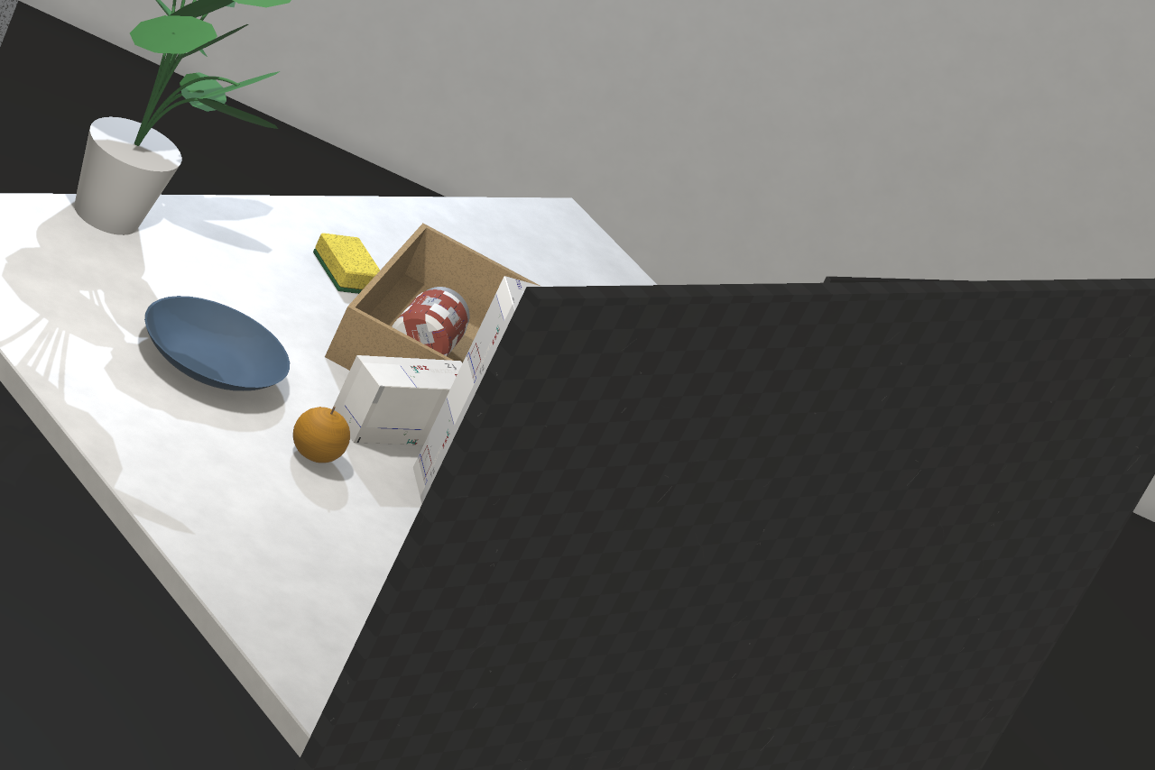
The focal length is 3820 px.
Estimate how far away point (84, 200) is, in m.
4.621
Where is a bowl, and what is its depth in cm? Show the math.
Position in the image: (216, 343)
Edge pixels: (146, 313), (285, 375)
Size in pixels = √((285 − 146)² + (375 − 313)²) = 152 px
Physical size ≈ 17.7 cm
Depth = focal length × physical size / size in pixels = 3820 × 17.7 / 152 = 444.8 cm
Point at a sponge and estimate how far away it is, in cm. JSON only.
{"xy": [346, 261], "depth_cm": 475.5}
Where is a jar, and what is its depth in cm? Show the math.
Position in the image: (436, 319)
Edge pixels: (411, 302), (465, 331)
Size in pixels = √((465 − 411)² + (331 − 302)²) = 61 px
Physical size ≈ 7.6 cm
Depth = focal length × physical size / size in pixels = 3820 × 7.6 / 61 = 475.9 cm
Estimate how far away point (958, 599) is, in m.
4.462
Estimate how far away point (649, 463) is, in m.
3.919
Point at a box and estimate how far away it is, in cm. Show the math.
Position in the image: (394, 398)
Edge pixels: (337, 397), (442, 403)
Size in pixels = √((442 − 337)² + (403 − 397)²) = 105 px
Physical size ≈ 12.4 cm
Depth = focal length × physical size / size in pixels = 3820 × 12.4 / 105 = 451.1 cm
